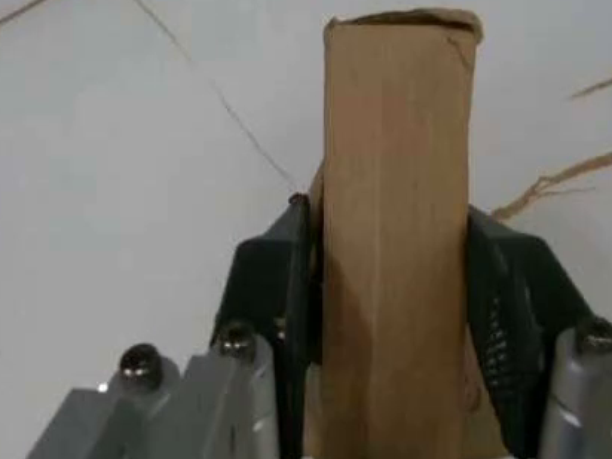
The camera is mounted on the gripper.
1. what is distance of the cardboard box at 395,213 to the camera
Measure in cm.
approx. 12.3 centimetres
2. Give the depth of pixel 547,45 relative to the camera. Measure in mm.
approx. 227 millimetres
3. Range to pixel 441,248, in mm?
approx. 124 millimetres
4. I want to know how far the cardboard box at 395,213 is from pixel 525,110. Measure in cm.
approx. 12.9 centimetres
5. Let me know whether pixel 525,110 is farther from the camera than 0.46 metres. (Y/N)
N
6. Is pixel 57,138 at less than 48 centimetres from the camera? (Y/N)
Y
